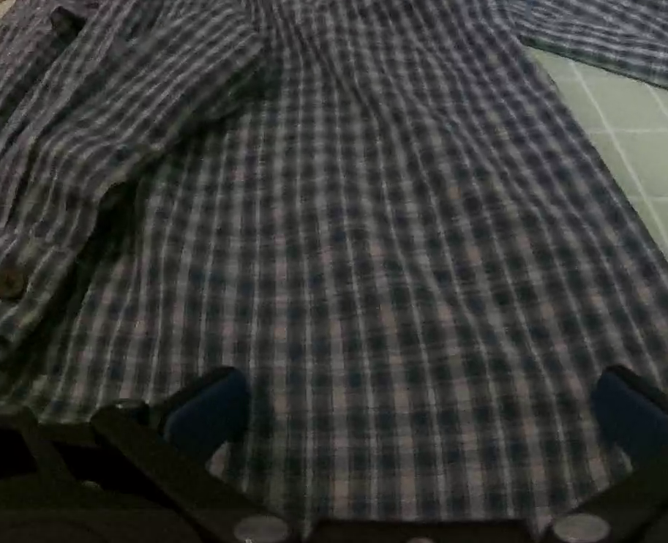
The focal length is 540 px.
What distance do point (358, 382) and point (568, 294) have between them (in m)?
0.072

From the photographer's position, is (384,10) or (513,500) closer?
(513,500)

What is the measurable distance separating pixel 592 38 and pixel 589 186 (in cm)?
11.8

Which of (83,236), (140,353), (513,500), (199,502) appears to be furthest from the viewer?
(83,236)

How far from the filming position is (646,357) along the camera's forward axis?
0.143 meters

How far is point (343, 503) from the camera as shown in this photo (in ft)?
0.431

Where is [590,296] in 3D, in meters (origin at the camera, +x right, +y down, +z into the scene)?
(0.081, 0.009, 0.159)

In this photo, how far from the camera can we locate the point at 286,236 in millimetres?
194

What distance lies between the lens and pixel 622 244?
16.9 centimetres

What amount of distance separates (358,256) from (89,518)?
5.26 inches

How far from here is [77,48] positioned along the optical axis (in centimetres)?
25.5

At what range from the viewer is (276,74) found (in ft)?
0.882

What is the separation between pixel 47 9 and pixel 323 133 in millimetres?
247

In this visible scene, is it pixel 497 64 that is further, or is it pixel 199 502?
pixel 497 64

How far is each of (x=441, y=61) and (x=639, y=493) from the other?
23.5cm

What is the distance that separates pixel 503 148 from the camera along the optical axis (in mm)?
208

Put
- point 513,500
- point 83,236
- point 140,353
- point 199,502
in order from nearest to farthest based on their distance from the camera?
point 199,502 → point 513,500 → point 140,353 → point 83,236

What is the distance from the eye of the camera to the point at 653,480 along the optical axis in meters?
0.060

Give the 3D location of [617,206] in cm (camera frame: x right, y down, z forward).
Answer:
(10.3, -2.3, 17.7)

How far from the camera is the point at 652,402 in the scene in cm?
9.1

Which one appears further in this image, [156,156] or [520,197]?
[156,156]

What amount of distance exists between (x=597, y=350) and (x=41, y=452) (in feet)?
0.477

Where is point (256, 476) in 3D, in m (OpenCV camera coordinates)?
(-0.022, 0.055, 0.138)
